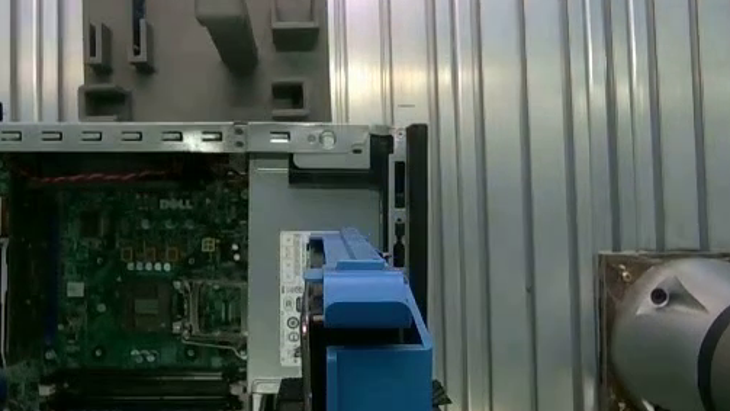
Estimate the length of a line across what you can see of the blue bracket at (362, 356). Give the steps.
True span ≈ 2.1 cm
Edges: (325, 360), (432, 349)
Span in the image = sqrt((432 - 325)^2 + (360 - 349)^2) = 108 px
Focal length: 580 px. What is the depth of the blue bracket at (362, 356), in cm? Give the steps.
Depth = focal length * true span / span in the image = 580 * 2.1 / 108 = 11.3 cm
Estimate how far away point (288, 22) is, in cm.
45.5
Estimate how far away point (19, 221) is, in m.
0.410
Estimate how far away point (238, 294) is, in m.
0.469
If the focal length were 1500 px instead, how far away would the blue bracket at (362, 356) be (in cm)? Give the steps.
Depth = focal length * true span / span in the image = 1500 * 2.1 / 108 = 29.2 cm
